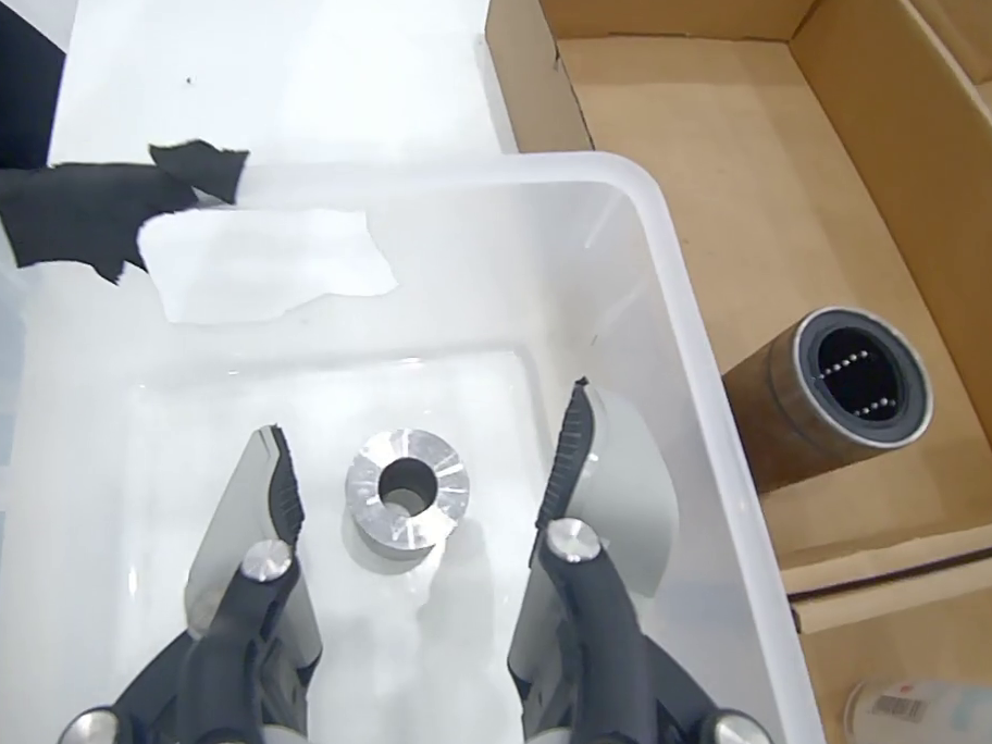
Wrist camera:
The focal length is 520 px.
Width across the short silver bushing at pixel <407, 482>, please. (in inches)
About 1.5 in.
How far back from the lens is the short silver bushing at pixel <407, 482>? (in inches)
About 6.8 in.
